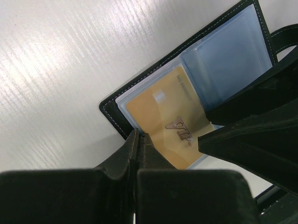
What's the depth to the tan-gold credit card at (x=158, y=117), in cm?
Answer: 14.9 centimeters
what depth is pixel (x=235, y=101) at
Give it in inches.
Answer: 5.6 inches
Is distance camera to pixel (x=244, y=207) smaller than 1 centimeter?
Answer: no
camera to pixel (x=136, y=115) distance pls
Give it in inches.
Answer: 5.7 inches
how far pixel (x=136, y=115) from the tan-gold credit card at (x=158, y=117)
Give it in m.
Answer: 0.018 meters
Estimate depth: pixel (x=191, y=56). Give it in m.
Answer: 0.147 meters
